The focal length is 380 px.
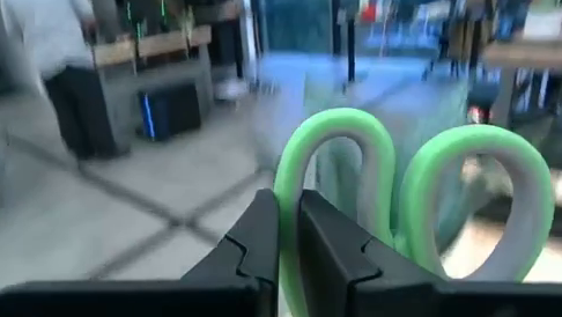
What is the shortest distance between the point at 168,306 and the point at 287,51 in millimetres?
4736

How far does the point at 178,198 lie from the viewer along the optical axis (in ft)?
8.507

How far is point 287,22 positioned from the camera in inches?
175.27

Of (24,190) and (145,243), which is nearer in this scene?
(145,243)

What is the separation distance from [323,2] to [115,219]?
3.187m

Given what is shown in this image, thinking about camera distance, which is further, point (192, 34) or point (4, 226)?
point (192, 34)

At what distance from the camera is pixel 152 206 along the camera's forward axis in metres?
2.515

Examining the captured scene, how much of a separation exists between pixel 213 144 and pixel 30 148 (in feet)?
6.563

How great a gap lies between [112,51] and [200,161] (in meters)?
1.210

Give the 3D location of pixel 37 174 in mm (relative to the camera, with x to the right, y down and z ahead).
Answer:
(-2163, 140, 3178)

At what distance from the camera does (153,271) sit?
1871 mm

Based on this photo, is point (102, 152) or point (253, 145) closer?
point (102, 152)

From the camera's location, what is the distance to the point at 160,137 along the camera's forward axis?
10.841 ft

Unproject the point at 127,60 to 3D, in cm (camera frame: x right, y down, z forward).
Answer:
(-136.5, -86.9, 321.2)

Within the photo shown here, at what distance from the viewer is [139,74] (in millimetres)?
3312

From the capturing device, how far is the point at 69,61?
249.4 cm

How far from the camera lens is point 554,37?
6.039 ft

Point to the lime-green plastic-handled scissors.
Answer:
[411,205]
